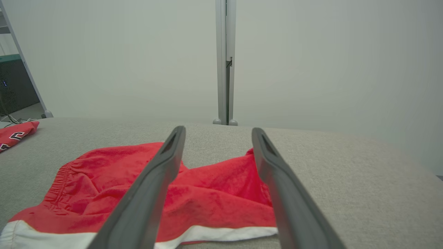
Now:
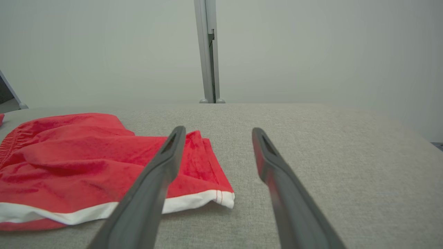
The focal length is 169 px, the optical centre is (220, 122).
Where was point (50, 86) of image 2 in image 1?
[76, 97]
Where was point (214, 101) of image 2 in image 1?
[227, 122]
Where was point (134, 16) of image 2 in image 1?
[161, 42]
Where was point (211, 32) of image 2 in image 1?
[230, 59]
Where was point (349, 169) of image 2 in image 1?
[357, 199]
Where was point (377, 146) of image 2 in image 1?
[385, 178]
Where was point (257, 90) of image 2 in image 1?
[269, 114]
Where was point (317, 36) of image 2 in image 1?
[328, 67]
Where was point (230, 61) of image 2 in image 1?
[245, 86]
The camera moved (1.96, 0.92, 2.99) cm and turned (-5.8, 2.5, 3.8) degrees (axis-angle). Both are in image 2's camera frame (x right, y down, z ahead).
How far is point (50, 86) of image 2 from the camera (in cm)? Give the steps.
Same point in image 1: (76, 97)
Lens distortion: too large to triangulate
Estimated depth ≈ 74.3 cm
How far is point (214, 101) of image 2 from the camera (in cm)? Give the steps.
Same point in image 1: (227, 122)
Lens distortion: small
With the camera's turn undone = (227, 122) rotated by (5.8, -2.5, -3.8) degrees = (219, 105)
Shift in x = 219 - 214 = 5 px, too small to triangulate
Estimated depth ≈ 71.6 cm
